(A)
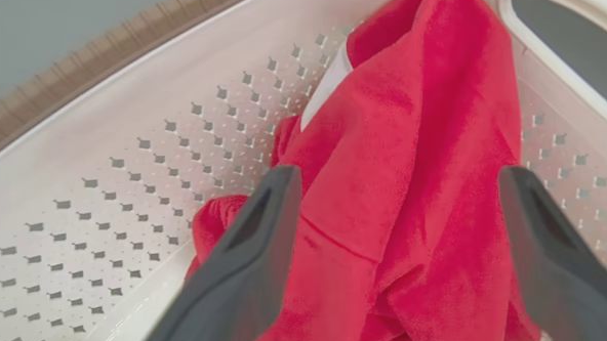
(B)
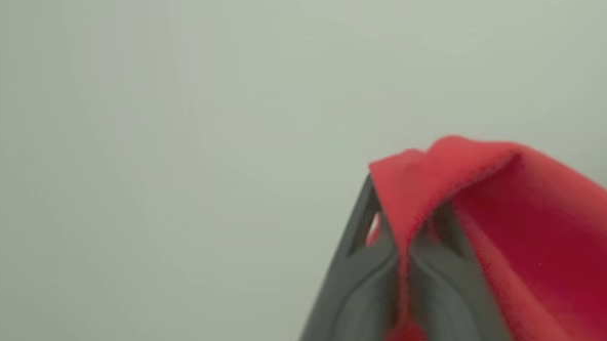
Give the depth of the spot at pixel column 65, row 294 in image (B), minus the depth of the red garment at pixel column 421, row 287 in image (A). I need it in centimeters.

48.0

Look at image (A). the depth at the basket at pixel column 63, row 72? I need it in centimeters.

17.4

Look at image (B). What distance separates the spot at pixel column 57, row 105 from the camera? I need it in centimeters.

62.9

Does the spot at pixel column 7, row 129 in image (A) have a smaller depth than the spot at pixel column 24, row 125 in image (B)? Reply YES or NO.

YES

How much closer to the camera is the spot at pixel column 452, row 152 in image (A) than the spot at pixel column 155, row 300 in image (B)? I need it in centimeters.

52.6

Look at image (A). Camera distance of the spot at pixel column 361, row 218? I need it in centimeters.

17.7

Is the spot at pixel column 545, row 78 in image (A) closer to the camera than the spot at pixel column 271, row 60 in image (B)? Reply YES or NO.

YES

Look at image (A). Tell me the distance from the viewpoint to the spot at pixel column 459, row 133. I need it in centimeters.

17.5

